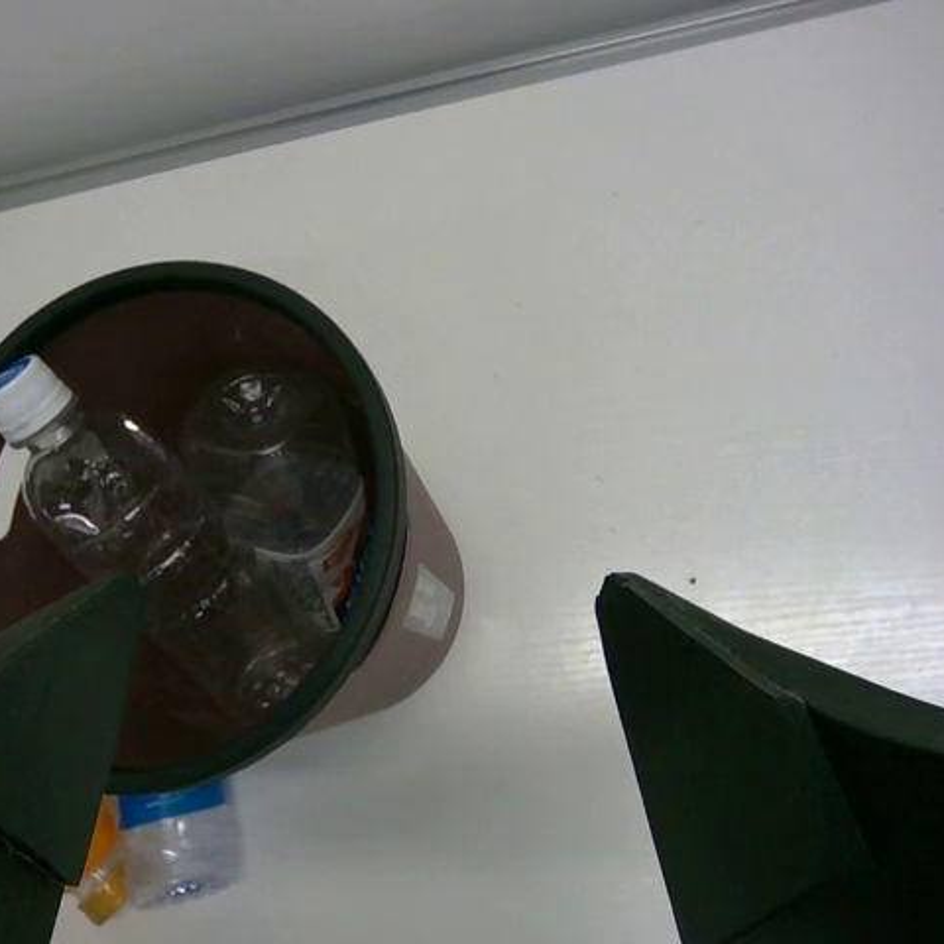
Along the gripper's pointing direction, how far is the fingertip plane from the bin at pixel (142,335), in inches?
7.1 in

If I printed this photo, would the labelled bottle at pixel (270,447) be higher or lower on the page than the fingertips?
higher

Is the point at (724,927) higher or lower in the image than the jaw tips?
lower

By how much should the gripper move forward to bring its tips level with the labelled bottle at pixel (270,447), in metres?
0.150 m

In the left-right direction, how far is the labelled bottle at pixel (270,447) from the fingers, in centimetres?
left 4.4 cm

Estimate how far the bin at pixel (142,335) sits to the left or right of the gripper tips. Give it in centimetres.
left 9.6 cm

